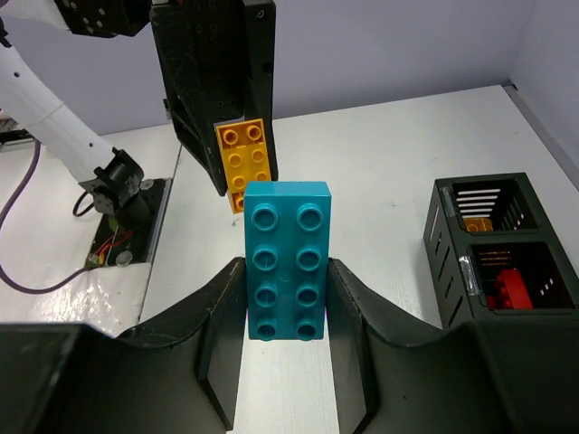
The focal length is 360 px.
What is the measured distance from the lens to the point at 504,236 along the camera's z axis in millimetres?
383

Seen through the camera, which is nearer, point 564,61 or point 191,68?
point 191,68

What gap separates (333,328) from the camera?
113mm

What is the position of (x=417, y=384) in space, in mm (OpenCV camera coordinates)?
(18, 23, 48)

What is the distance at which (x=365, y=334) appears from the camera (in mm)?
72

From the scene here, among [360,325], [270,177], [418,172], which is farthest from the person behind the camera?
[418,172]

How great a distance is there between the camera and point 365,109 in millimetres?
771

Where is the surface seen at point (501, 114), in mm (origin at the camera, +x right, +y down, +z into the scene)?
(422, -198, 691)

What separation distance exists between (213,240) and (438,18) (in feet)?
1.972

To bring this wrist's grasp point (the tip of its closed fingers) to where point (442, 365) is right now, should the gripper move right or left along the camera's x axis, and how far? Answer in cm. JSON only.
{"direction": "right", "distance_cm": 1.8}

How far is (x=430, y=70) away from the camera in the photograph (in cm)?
76.5

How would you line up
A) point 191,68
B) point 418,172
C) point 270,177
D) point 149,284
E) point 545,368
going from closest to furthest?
point 545,368
point 191,68
point 270,177
point 149,284
point 418,172

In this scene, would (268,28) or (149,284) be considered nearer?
(268,28)

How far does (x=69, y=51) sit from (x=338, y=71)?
0.552m

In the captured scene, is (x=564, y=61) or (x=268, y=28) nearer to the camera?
(x=268, y=28)

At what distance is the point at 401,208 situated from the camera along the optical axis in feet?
1.936

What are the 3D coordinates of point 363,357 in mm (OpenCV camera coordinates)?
(15, 27, 68)

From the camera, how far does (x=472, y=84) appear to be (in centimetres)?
79.3

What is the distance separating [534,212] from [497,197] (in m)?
0.063

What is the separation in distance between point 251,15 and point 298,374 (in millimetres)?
403

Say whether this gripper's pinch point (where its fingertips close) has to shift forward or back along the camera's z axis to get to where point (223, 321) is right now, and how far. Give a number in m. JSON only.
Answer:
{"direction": "back", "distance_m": 0.058}

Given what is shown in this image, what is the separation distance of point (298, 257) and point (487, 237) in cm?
33.5

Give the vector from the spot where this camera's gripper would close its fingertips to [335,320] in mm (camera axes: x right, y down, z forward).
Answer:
(15, 11, -41)

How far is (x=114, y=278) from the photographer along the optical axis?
0.598 metres

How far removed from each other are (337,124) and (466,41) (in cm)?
30.7

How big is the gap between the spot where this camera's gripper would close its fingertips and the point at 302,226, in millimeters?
29

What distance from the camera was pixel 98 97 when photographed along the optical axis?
0.789m
